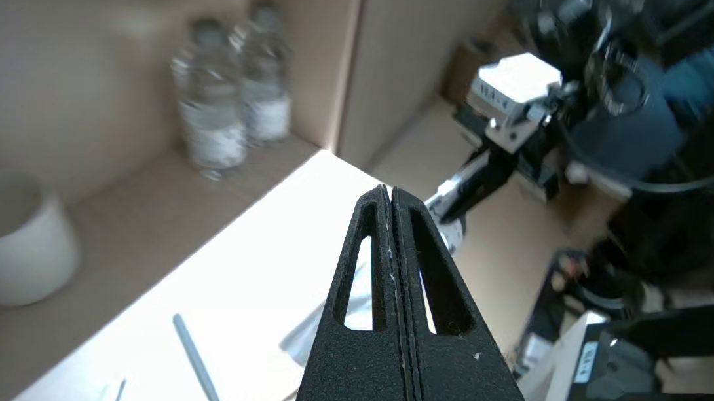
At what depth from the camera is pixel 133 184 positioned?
0.509m

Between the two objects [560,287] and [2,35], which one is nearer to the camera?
[2,35]

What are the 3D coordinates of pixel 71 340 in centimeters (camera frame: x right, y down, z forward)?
(-26.2, 12.9, 38.0)

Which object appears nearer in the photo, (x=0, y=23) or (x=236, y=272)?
(x=0, y=23)

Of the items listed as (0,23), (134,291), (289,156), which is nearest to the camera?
(0,23)

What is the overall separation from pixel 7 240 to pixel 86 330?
110 millimetres

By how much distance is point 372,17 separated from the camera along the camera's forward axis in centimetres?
49.0

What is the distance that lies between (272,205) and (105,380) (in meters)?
0.239

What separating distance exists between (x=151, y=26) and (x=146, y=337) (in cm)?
31.2

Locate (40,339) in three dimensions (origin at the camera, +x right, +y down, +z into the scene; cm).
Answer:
(-28.7, 12.7, 37.7)

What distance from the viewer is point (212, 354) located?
1.239 ft

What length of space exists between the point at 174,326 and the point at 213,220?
13.1 centimetres

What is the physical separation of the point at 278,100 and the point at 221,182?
0.417 ft

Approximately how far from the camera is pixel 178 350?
0.380 meters

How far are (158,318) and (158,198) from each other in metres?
0.163

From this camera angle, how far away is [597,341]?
34.8cm

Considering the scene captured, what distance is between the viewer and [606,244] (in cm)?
64.1

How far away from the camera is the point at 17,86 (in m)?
0.367

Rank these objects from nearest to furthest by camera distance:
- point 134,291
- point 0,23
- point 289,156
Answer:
point 0,23 → point 134,291 → point 289,156

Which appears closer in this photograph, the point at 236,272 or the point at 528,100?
the point at 528,100

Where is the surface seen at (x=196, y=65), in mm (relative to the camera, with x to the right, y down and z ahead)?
(-167, -140, 445)

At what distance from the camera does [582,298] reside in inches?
26.16

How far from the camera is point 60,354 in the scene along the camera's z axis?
1.216ft
